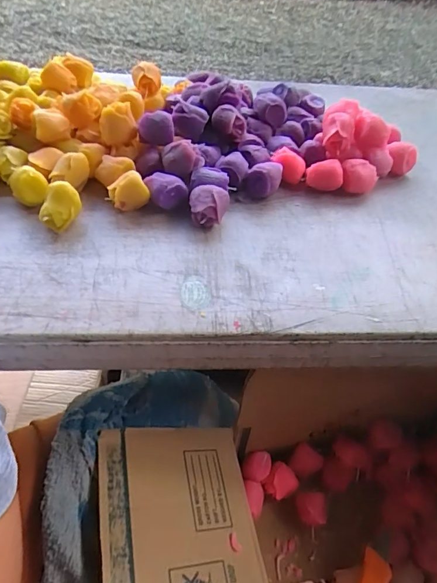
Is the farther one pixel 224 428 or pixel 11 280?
pixel 224 428

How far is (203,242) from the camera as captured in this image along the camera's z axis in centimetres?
41.6

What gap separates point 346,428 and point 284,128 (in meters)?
0.413

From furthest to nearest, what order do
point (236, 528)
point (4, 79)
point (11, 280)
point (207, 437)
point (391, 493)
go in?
point (4, 79)
point (391, 493)
point (207, 437)
point (236, 528)
point (11, 280)

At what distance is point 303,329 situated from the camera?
35.3cm

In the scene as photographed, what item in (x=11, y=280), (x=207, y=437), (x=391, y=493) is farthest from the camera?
(x=391, y=493)

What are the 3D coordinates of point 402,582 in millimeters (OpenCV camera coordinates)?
(209, 330, 472)

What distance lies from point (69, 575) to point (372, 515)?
0.370 meters

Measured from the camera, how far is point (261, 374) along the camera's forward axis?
410 mm

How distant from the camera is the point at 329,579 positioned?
478 millimetres

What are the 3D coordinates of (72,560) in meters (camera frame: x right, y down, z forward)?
(-0.125, 0.232, 0.359)

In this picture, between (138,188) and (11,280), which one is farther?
(138,188)

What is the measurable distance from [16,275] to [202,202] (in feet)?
0.604

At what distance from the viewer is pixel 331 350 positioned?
36.0 cm

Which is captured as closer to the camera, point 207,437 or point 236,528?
point 236,528

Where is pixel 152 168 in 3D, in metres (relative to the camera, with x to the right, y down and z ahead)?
(-0.071, -0.131, 0.453)

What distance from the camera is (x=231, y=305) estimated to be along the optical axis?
1.197ft

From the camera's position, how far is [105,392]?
446 mm

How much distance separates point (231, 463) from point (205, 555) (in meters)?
0.096

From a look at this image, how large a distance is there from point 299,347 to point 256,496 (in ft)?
0.882

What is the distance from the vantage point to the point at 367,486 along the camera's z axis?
551mm

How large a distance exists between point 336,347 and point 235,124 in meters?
0.286

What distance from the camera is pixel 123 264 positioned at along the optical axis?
1.272ft
